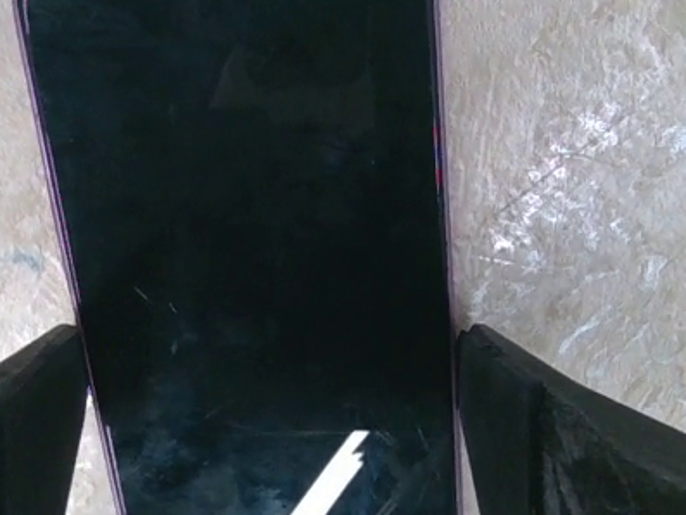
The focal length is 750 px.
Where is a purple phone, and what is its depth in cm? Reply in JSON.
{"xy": [242, 184], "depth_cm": 13.6}
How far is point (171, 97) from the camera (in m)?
0.13
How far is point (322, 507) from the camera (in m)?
0.15
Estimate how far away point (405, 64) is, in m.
0.13
